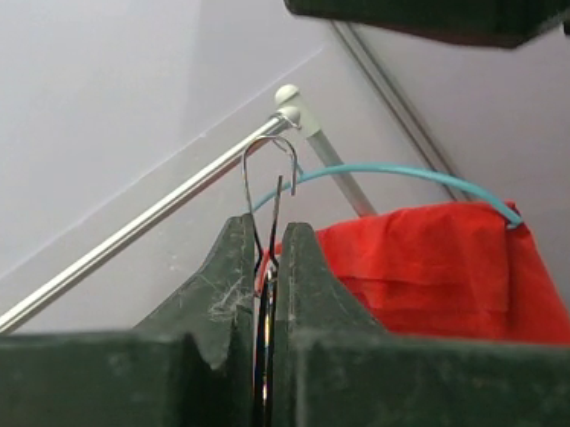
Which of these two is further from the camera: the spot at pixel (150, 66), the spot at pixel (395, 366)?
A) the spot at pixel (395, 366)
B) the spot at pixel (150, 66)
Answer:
B
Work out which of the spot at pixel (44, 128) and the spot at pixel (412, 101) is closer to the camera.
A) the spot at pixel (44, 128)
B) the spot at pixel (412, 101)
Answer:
A
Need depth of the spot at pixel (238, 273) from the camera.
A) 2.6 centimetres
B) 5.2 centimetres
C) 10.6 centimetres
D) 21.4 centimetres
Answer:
C
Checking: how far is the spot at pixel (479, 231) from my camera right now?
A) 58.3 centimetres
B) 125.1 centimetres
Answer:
A
